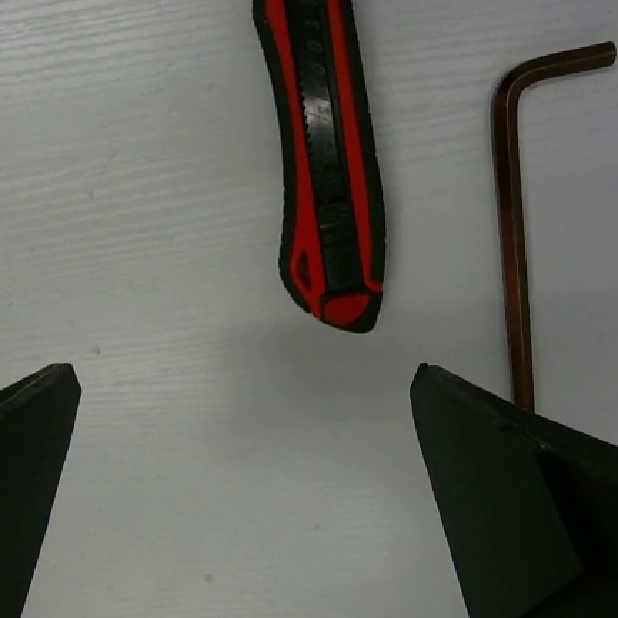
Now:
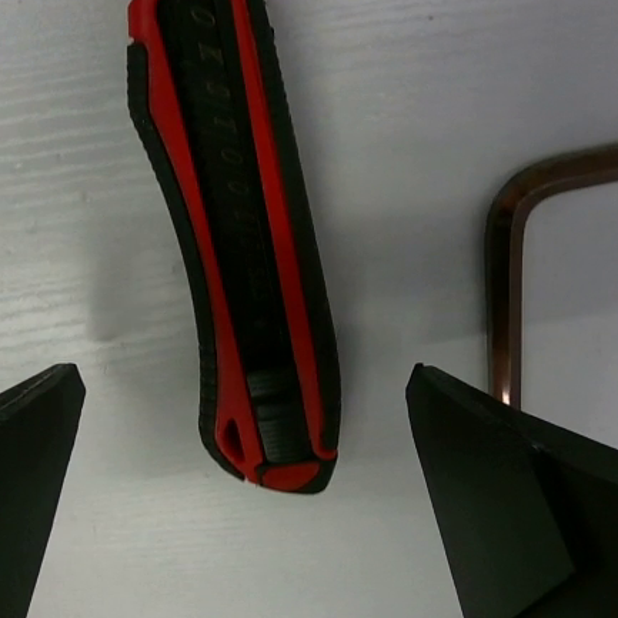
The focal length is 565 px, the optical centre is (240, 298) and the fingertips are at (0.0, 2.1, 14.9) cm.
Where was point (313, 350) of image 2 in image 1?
[367, 197]
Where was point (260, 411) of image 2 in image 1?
[326, 239]
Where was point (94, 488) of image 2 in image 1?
[189, 340]
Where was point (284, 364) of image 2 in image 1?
[346, 203]
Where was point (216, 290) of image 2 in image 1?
[299, 144]
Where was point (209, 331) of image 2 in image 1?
[292, 175]
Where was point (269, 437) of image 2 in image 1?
[331, 265]
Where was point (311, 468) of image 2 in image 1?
[363, 300]
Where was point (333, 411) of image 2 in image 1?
[380, 247]
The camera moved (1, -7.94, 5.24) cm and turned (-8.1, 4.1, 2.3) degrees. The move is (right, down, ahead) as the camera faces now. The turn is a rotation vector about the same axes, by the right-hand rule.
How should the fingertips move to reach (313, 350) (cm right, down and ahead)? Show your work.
Match in image 1: (367, 197)
Lens distortion: small
Without the rotation = (367, 197) rotated by (8.1, -4.1, -2.3) degrees = (323, 109)
Parallax in y = 109 - 350 = -241 px
Pixels from centre = 109 - 298 = -189 px
Depth = (focal length × move down - pixels from centre × move ahead) / parallax = (565 × (-7.94) - (-189) × 5.24) / (-241) = (-4486.1 - (-990.36)) / (-241) = -3495.74 / (-241) = 14.5 cm
Right of the camera = (x - centre x) × depth / focal length = (313 - 240) × 14.5 / 565 = 1.9 cm
Down from the camera = (y - centre y) × depth / focal length = (350 - 298) × 14.5 / 565 = 1.3 cm
From the fingertips = (right, down, depth) - fingertips = (1.9, 1.3, 14.5) - (0.0, 2.1, 14.9) = (1.9, -0.8, -0.4) cm
Would closing now pinch that exact spot? yes
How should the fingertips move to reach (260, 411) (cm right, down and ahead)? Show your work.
Match in image 1: (326, 239)
Lens distortion: small
Without the rotation = (326, 239) rotated by (8.1, -4.1, -2.3) degrees = (283, 155)
Parallax in y = 155 - 411 = -256 px
Pixels from centre = 155 - 298 = -143 px
Depth = (focal length × move down - pixels from centre × move ahead) / parallax = (565 × (-7.94) - (-143) × 5.24) / (-256) = (-4486.1 - (-749.32)) / (-256) = -3736.78 / (-256) = 14.6 cm
Right of the camera = (x - centre x) × depth / focal length = (260 - 240) × 14.6 / 565 = 0.5 cm
Down from the camera = (y - centre y) × depth / focal length = (411 - 298) × 14.6 / 565 = 2.9 cm
From the fingertips = (right, down, depth) - fingertips = (0.5, 2.9, 14.6) - (0.0, 2.1, 14.9) = (0.5, 0.8, -0.3) cm
Would closing now pinch that exact spot? yes
